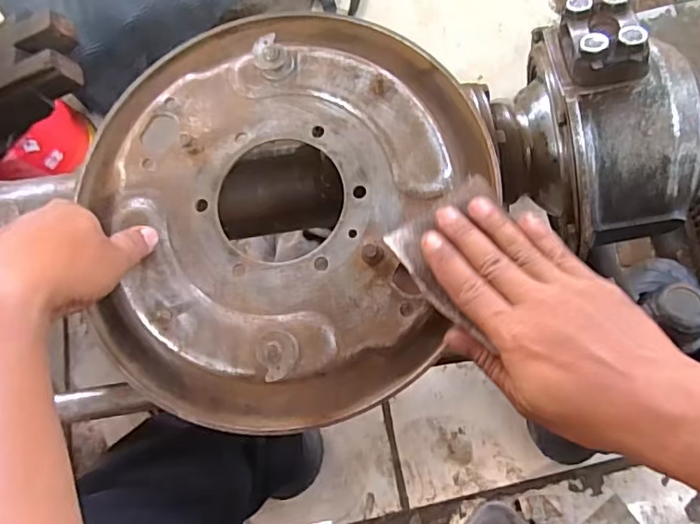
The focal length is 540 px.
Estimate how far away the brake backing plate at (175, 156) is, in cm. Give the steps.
Edges: (75, 193), (500, 193)
Physical size ≈ 30.2 cm
Size in pixels = 500 − 75 = 425 px
Distance from the camera = focal length × physical size / size in pixels = 540 × 30.2 / 425 = 38.4 cm
